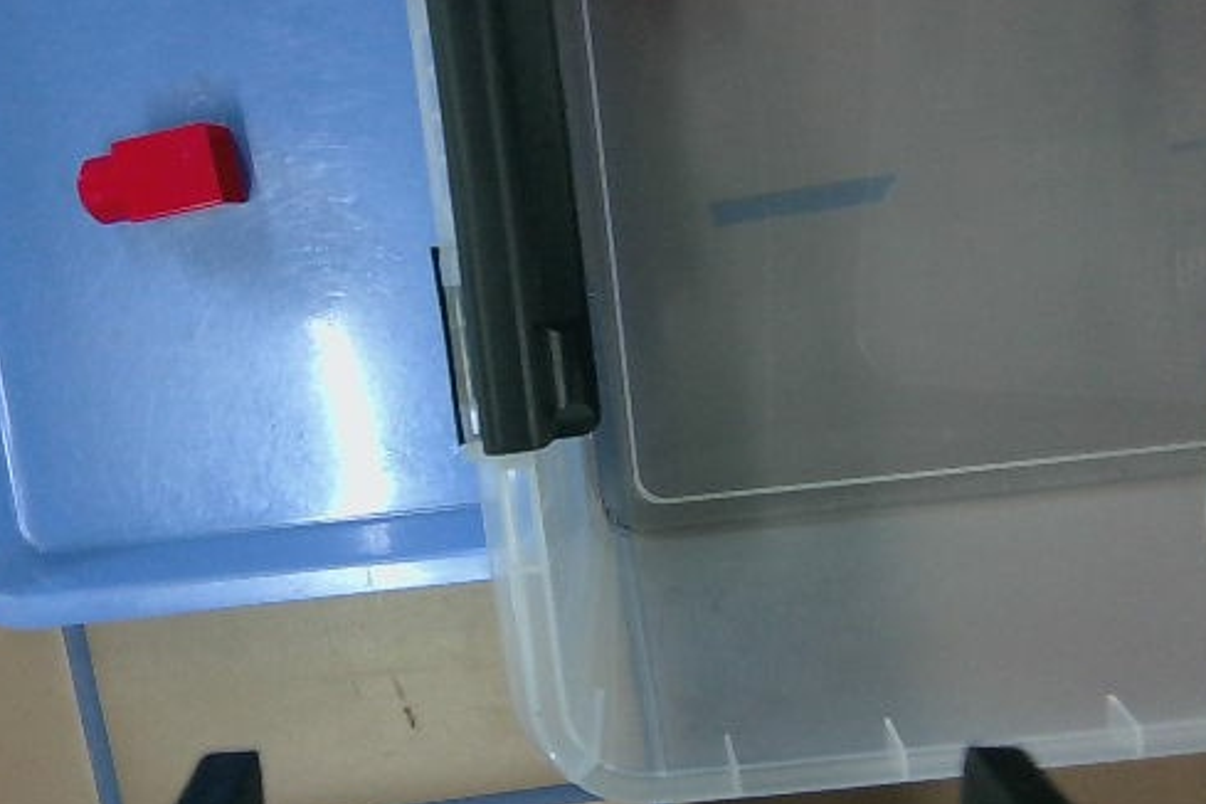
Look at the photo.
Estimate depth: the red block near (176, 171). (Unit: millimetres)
Approximately 435 millimetres.
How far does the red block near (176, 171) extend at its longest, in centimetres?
Somewhere around 6.1 centimetres.
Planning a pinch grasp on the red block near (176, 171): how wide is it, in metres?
Looks like 0.031 metres.
